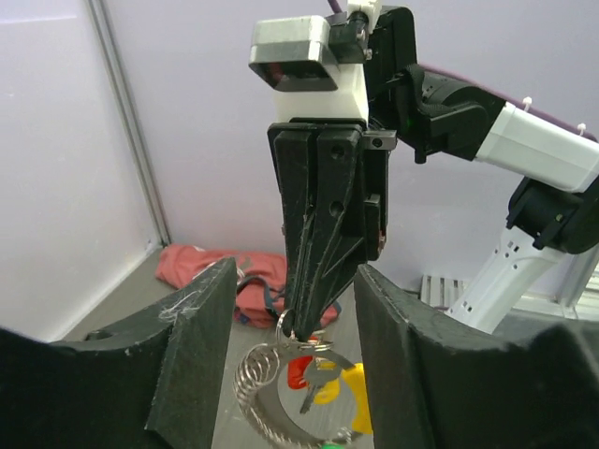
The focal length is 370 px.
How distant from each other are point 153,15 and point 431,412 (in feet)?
2.878

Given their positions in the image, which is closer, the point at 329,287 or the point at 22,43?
the point at 329,287

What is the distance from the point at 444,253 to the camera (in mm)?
825

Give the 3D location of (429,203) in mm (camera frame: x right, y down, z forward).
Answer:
(274, -48, 773)

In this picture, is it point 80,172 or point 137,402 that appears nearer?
point 137,402

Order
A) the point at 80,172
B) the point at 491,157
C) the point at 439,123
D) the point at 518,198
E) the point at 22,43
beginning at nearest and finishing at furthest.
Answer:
the point at 439,123 → the point at 491,157 → the point at 518,198 → the point at 22,43 → the point at 80,172

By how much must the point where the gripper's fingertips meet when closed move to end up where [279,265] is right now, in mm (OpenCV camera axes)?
(-47, 78, 745)

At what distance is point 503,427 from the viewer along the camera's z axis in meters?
0.047

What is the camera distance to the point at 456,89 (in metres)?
0.287

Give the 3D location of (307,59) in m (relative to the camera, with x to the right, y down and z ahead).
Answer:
(0.004, -0.081, 0.178)

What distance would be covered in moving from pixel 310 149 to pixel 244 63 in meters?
0.602

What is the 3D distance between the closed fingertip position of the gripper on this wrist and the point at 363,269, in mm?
30

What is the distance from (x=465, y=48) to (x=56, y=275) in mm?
904

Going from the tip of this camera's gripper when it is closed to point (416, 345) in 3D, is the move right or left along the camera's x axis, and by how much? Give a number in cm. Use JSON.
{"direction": "right", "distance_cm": 2.5}

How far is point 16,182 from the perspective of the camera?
0.661 metres

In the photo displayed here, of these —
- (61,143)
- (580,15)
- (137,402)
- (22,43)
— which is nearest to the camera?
(137,402)

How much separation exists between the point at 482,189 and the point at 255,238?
0.551 metres

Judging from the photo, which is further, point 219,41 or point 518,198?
point 219,41

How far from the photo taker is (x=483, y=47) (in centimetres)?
60.9

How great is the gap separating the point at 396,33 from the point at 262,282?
2.013ft

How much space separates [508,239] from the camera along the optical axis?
469 millimetres

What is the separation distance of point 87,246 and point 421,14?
0.827m

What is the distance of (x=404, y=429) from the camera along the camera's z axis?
8.1 centimetres

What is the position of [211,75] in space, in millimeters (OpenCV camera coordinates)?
(-184, -317, 767)

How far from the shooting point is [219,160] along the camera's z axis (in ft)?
2.874

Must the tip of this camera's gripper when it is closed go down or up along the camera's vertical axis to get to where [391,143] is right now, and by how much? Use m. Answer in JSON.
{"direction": "up", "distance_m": 0.065}

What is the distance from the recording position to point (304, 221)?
21.9cm
